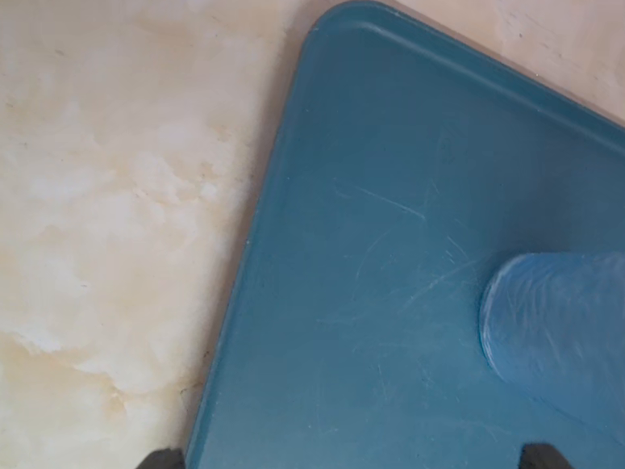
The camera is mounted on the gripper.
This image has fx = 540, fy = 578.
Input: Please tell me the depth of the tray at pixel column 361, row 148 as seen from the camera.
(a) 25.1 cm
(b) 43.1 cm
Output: a
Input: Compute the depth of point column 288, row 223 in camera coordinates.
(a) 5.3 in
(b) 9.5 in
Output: b
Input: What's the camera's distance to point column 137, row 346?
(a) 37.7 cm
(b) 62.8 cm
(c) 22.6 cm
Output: c
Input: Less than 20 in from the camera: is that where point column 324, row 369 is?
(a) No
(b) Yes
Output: b
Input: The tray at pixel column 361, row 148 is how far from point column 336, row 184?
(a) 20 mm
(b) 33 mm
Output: a
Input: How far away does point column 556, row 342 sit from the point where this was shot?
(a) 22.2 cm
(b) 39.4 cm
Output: a
